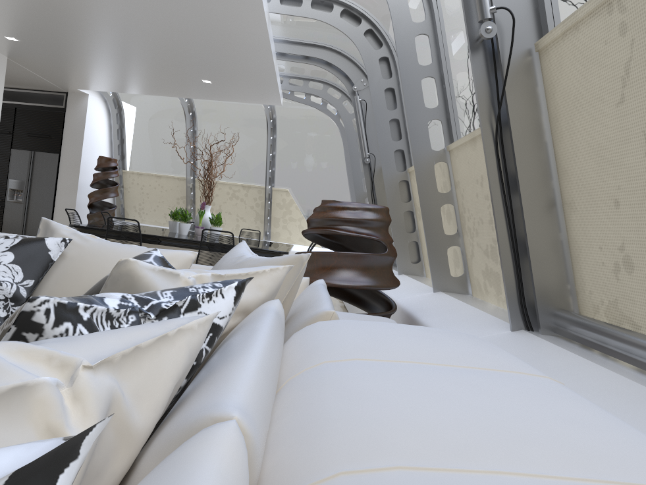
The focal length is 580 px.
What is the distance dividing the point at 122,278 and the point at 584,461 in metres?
0.83

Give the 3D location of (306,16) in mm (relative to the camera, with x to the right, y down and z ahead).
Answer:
(-156, -2134, 5531)

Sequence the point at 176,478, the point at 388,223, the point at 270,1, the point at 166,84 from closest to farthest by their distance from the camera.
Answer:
the point at 176,478, the point at 388,223, the point at 270,1, the point at 166,84

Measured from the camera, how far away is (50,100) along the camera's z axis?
37.5ft

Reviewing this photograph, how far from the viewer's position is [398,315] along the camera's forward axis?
154 inches

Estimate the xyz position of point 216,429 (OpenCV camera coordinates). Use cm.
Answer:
(-9, 17, 51)

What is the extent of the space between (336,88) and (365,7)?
3.21m

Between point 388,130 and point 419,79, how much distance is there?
1.54 meters

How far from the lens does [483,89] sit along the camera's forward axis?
2.52 meters

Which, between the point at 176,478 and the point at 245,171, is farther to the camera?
the point at 245,171

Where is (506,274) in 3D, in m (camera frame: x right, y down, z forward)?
(0.79, 0.14, 2.54)

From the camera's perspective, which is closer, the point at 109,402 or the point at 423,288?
the point at 109,402

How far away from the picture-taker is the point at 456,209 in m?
4.07

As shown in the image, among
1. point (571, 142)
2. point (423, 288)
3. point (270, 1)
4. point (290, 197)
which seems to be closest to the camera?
point (571, 142)

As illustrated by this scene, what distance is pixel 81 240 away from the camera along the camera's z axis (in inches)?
82.6

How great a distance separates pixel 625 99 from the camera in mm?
1852

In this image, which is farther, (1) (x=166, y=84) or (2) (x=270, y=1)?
(1) (x=166, y=84)

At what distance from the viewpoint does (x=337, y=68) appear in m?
7.09

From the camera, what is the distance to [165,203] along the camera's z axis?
11349mm

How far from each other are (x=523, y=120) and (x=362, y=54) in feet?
11.2

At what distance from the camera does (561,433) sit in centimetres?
67

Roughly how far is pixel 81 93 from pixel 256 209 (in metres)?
3.68

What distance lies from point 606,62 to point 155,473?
196cm
